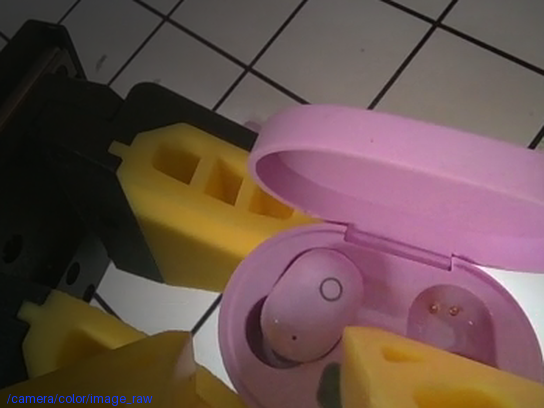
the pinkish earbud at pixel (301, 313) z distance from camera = 4.0 inches.
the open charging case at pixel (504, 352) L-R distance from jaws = Right: 1.7 inches.
